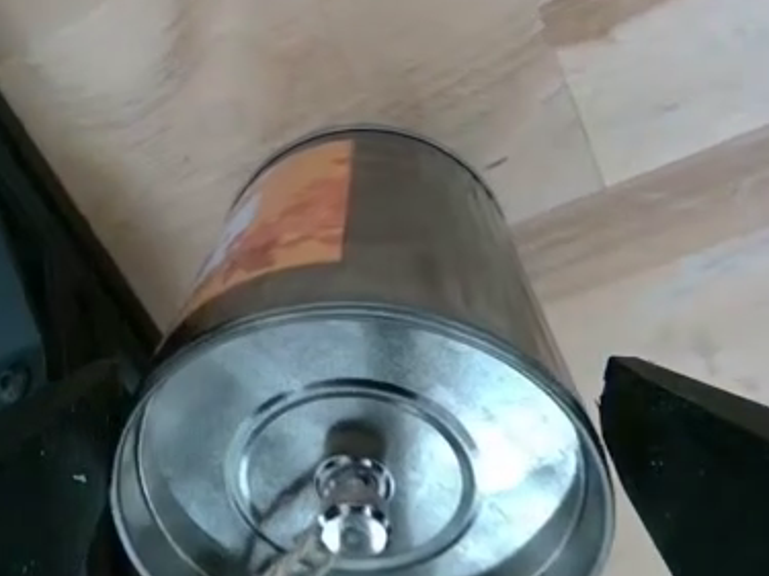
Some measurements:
fingertips short of the orange label at (296, 212) after moving the gripper 5 centimeters forward? no
Is the offset between the orange label at (296, 212) and the gripper's pointing line larger than 5 centimeters? no
